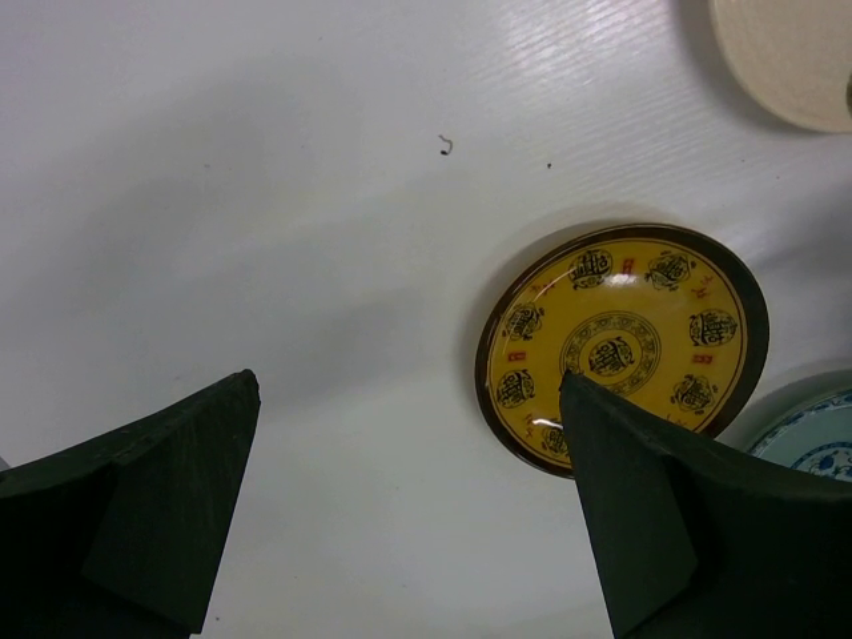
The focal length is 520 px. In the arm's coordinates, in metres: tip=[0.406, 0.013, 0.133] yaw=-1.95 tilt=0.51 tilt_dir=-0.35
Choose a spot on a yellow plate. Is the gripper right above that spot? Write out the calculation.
Yellow plate: at (648, 309)
Where the gripper would land: (420, 271)
Offset right in the picture ≈ 0.119 m
Offset up in the picture ≈ -0.021 m
Picture right, in the arm's axes = (cos(yaw), sin(yaw)) = (cos(-1.95), sin(-1.95)) = (-0.370, -0.929)
Picture up, in the arm's axes = (-sin(yaw), cos(yaw)) = (0.929, -0.370)
Move = offset right × picture right + offset up × picture up = 0.119 × (-0.370, -0.929) + (-0.021) × (0.929, -0.370) = (-0.064, -0.103) m
Target = tip + move = (0.406, 0.013) + (-0.064, -0.103) = (0.342, -0.090) m
Length of the move = √((-0.064)² + (-0.103)²) = 0.121 m
Lined up (within 0.02 m)? 0.121 ≥ 0.02, so no
